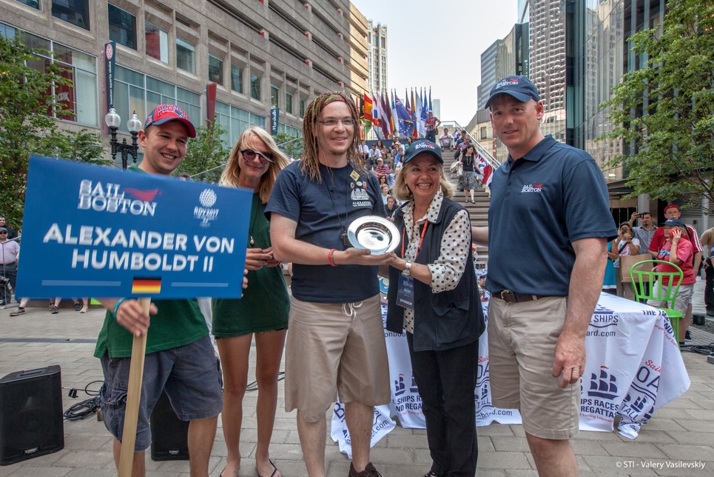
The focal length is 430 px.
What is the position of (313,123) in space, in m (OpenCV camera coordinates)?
(-0.25, -0.66, 2.46)

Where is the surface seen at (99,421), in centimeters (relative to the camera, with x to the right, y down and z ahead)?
(-213, 151, 356)

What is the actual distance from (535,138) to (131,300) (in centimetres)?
196

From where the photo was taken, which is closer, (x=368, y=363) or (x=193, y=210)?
(x=193, y=210)

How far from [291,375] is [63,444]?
204cm

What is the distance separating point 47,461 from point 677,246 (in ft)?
25.8

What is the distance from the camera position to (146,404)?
202cm

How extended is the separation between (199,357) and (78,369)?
154 inches

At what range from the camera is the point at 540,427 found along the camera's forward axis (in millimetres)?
1953

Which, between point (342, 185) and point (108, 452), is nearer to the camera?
point (342, 185)

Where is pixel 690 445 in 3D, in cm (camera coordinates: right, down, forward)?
(242, 150, 312)

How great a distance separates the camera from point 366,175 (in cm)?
257

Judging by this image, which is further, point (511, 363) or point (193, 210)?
point (511, 363)

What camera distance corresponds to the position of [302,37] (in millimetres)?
45969

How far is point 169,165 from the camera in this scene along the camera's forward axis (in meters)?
2.19

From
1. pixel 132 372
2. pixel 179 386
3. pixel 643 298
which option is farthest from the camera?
pixel 643 298

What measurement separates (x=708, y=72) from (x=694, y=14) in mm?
1099

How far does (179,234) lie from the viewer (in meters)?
1.59

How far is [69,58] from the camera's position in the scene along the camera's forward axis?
19.5m

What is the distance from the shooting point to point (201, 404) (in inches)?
86.4

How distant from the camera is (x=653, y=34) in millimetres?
9289

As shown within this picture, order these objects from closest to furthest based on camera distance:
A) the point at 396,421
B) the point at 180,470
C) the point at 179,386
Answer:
the point at 179,386 → the point at 180,470 → the point at 396,421

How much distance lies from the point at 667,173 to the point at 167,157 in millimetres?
10005
